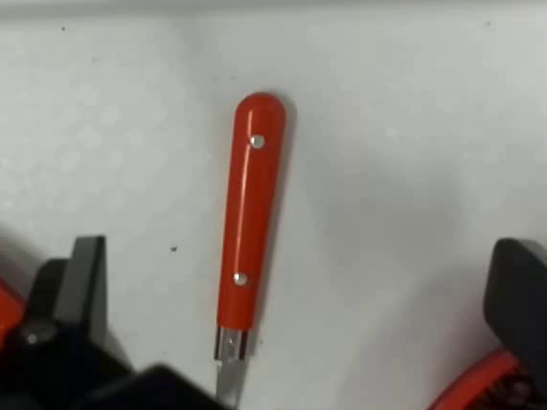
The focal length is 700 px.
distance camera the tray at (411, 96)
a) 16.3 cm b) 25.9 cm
b
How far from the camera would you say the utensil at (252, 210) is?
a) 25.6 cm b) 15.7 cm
a
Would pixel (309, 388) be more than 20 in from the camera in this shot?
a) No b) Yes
a
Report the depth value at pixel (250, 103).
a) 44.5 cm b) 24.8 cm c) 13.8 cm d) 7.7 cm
b
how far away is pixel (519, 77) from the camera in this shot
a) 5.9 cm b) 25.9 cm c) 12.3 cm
b
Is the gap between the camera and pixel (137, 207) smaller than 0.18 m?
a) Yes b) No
b
